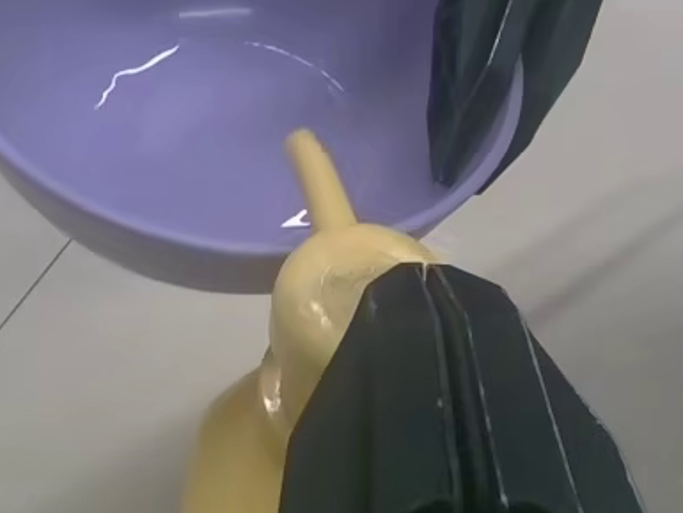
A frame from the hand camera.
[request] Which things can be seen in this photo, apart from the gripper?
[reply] a bowl and a bottle with a spout
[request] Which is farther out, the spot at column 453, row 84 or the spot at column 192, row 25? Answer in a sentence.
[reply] Between the spot at column 453, row 84 and the spot at column 192, row 25, the object deeper in the scene is the spot at column 192, row 25.
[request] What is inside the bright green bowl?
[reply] The bowl is purple, not bright green, and nothing but the tip of a spout and a gripper finger is seen in it.
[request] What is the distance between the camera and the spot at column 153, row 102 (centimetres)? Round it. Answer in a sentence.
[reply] The spot at column 153, row 102 is at a depth of 20 centimeters.
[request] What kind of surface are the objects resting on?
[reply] a pale, tile-like surface
